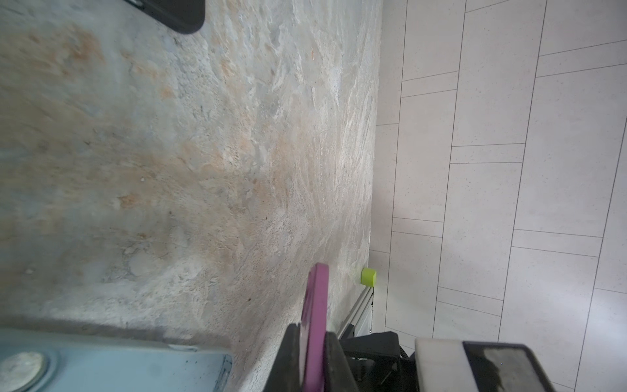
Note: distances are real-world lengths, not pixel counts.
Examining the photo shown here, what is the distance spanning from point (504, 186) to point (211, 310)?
625 millimetres

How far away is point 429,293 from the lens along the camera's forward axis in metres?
0.589

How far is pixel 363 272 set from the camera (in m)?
0.537

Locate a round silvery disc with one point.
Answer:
(20, 370)

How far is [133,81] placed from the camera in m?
0.109

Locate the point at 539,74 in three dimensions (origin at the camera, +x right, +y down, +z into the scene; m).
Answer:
(0.479, -0.254, 0.443)

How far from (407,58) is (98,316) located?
70.8 cm

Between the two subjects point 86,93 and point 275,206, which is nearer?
point 86,93

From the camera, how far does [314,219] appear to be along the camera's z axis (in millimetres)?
295

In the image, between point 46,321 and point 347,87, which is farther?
point 347,87

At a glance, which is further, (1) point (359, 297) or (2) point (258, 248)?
(1) point (359, 297)

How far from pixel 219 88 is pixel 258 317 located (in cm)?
18.3

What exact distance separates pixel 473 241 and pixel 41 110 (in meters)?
0.689

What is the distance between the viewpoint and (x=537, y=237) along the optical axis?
18.57 inches

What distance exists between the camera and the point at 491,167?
49.6cm

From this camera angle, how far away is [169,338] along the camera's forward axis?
135mm

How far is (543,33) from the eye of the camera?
0.434m

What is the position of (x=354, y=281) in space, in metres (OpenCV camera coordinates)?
(0.115, 0.152, 0.488)
